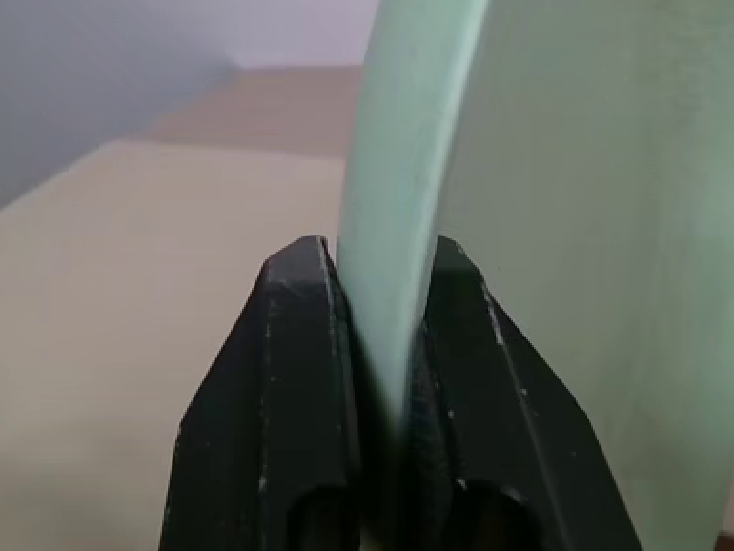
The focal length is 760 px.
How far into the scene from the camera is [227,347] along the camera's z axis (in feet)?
0.23

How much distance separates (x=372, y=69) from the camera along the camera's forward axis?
75 millimetres

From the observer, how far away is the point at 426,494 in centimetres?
6.5

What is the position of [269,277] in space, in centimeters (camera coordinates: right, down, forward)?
(-1.0, 0.0, 7.4)

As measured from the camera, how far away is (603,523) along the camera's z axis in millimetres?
64

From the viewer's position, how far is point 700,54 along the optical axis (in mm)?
186

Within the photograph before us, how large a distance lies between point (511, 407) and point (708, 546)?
0.16 metres

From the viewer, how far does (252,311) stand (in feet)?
0.23

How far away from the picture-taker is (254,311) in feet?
0.23

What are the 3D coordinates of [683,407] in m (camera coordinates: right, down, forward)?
(0.080, 0.033, 0.205)

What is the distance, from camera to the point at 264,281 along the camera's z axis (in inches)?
2.92

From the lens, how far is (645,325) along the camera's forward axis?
0.20m

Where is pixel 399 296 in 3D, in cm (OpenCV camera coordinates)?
(0.3, 0.2, 6.9)
